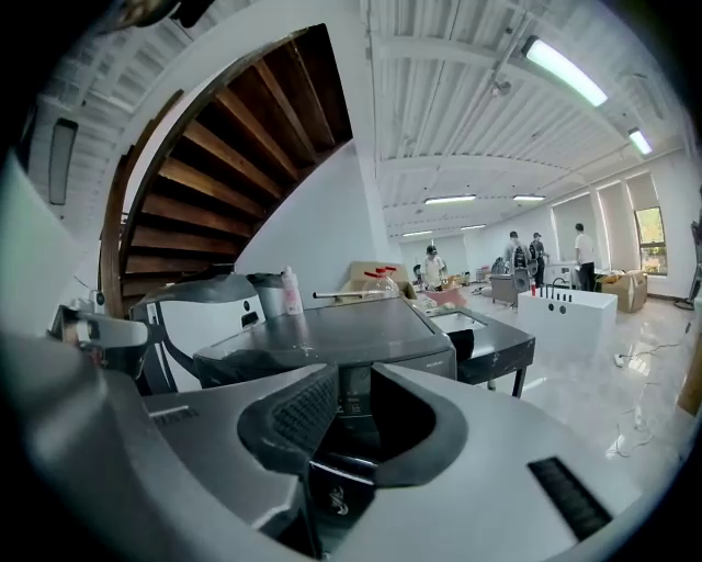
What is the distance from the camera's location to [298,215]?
5.512 ft

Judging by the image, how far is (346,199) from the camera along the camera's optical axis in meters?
1.667

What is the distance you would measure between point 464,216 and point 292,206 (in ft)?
14.948

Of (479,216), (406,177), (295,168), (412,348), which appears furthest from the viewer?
(479,216)

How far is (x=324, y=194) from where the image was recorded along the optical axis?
65.19 inches

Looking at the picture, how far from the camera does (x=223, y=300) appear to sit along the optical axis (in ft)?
1.971

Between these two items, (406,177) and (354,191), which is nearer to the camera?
(354,191)

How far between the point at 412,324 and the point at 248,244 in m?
2.001

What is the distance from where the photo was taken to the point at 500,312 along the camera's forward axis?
286.5 centimetres

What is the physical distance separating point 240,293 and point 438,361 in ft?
2.789

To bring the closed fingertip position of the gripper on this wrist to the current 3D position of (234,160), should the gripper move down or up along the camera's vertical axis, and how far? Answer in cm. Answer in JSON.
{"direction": "up", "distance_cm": 97.0}

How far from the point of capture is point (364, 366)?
232mm

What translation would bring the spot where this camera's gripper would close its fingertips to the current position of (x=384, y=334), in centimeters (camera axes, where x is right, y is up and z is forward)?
(7.1, -5.9, 23.7)

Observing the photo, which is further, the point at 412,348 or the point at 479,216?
the point at 479,216

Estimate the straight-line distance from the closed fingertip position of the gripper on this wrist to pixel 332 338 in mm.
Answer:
274

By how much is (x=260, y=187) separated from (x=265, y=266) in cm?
83.8

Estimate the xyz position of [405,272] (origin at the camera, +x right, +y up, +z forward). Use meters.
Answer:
(0.475, 0.087, 1.517)

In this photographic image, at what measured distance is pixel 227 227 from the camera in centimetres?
137.3

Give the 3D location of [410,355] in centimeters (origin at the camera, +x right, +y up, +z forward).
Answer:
(8.5, -11.0, 23.2)

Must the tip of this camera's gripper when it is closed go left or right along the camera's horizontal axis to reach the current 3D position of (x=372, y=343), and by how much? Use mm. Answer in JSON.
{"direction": "right", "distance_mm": 41}

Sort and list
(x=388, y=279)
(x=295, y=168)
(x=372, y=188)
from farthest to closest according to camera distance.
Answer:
(x=372, y=188) > (x=295, y=168) > (x=388, y=279)

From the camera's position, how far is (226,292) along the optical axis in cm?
63.1

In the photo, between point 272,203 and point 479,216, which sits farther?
point 479,216

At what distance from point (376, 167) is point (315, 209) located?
1122 mm

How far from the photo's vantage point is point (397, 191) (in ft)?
10.319

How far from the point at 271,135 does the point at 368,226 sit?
1.245 meters

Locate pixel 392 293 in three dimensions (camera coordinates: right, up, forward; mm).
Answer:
(232, -72, 1009)
